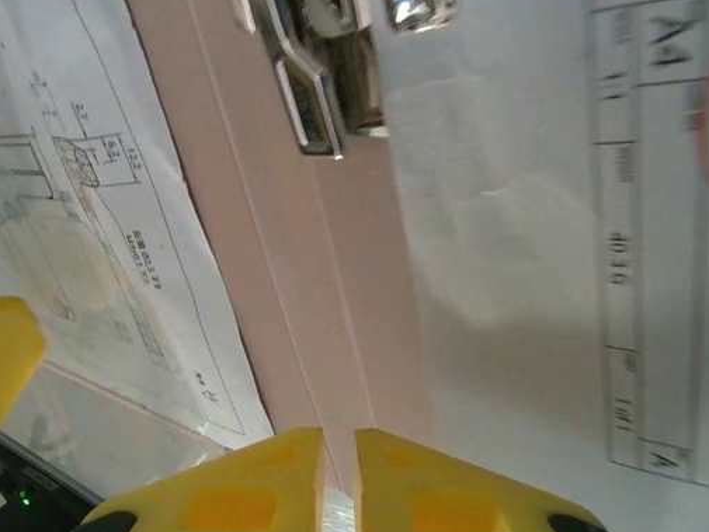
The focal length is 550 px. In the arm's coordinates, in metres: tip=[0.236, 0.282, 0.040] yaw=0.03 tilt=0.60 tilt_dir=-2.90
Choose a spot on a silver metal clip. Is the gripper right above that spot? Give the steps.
Silver metal clip: at (355, 3)
Going straight down, the gripper lands at: (411, 362)
Error right in the picture: about -0.015 m
Error up in the picture: about 0.065 m
Picture right, in the arm's axes = (cos(yaw), sin(yaw)) = (cos(0.03), sin(0.03)) = (1.000, 0.030)
Picture up, in the arm's axes = (-sin(yaw), cos(yaw)) = (-0.030, 1.000)
Move = error right * picture right + error up * picture up = -0.015 * (1.000, 0.030) + 0.065 * (-0.030, 1.000) = (-0.017, 0.065) m
Goal = tip + move = (0.236, 0.282) + (-0.017, 0.065) = (0.219, 0.347) m
Length of the move = sqrt((-0.017)^2 + 0.065^2) = 0.067 m
Lined up (within 0.02 m)? 0.067 >= 0.02, so no
